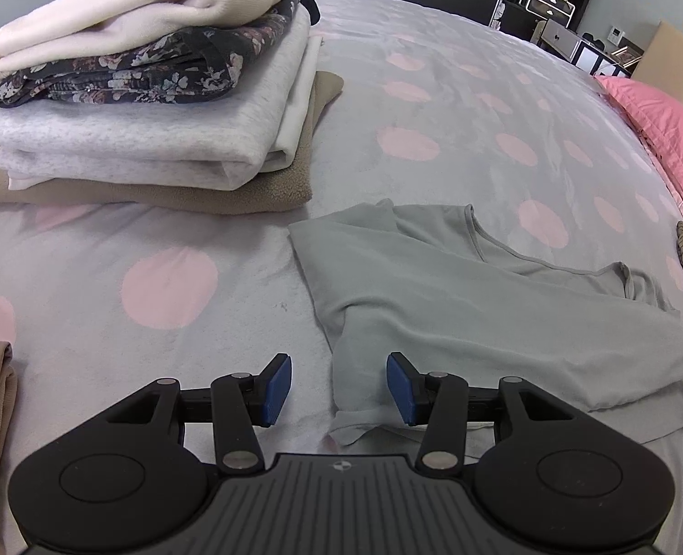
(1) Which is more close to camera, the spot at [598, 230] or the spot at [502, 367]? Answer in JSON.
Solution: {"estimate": "spot at [502, 367]"}
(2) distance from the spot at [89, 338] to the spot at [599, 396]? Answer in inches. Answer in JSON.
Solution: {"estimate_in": 15.0}
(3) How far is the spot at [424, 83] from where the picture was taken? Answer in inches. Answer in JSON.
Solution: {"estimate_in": 18.4}
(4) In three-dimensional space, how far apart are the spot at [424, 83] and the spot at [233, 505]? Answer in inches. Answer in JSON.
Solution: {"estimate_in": 22.3}
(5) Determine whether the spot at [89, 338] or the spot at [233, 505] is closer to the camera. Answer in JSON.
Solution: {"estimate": "spot at [233, 505]"}
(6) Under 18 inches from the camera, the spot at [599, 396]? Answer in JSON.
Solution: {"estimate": true}
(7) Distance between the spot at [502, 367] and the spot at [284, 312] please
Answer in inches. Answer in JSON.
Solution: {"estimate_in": 5.8}
